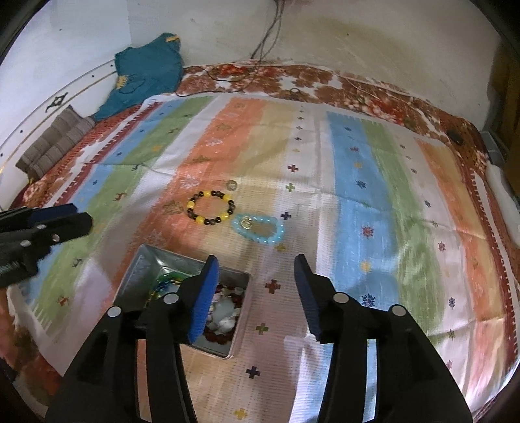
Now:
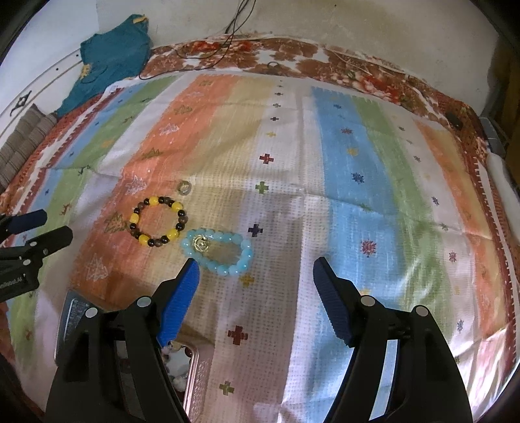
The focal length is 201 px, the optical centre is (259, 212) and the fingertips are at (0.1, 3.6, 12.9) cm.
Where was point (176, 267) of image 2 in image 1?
[227, 239]
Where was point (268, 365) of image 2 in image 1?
[296, 308]
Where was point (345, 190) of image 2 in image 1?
[351, 192]
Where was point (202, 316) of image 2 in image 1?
[247, 272]
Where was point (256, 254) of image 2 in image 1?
[287, 231]
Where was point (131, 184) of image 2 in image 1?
[185, 181]
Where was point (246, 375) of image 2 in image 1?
[279, 315]
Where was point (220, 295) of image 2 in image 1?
[260, 257]
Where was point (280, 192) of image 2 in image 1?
[303, 191]
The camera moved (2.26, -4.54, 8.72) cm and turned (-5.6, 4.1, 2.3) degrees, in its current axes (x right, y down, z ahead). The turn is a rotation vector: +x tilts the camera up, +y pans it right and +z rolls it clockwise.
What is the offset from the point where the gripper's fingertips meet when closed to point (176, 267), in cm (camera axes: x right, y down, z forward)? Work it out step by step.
Match in image 1: (227, 239)
Lens distortion: too large to triangulate
Estimated depth ≈ 19.3 cm
Right of the camera ≈ -8.7 cm
Down from the camera ≈ 5.8 cm
From the fingertips = (right, down, depth) - fingertips = (-8.7, 5.8, 19.3) - (0.1, 3.6, 12.9) = (-8.8, 2.2, 6.4) cm
Between the fingers? no
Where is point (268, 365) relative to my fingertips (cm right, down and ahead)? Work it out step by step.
Match in image 1: (296, 308)
Lens distortion: too large to triangulate
Estimated depth ≈ 13.7 cm
Right of the camera ≈ 0.8 cm
Down from the camera ≈ 13.3 cm
From the fingertips = (right, down, depth) - fingertips = (0.8, 13.3, 13.7) - (0.1, 3.6, 12.9) = (0.7, 9.7, 0.8) cm
Between the fingers? no
